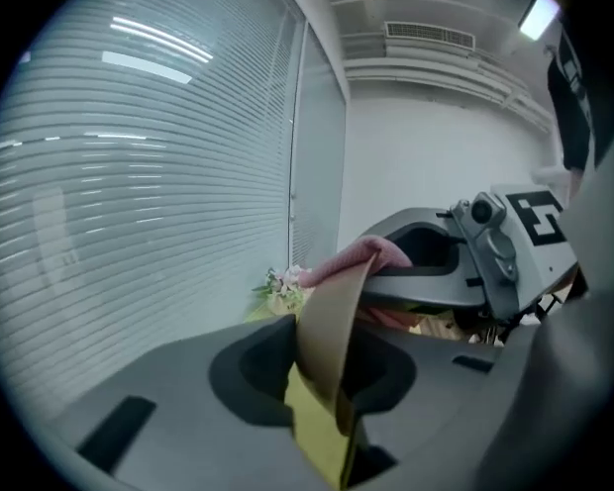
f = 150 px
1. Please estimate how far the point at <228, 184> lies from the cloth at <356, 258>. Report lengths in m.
Approximately 0.409 m.
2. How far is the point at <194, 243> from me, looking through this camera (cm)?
Approximately 31.0 cm.
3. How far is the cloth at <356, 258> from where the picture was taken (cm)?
Close to 8.2 cm.
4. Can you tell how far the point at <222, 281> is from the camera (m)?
Depth: 0.399 m.
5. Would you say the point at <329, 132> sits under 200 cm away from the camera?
Yes.
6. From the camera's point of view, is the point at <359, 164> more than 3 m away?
No.
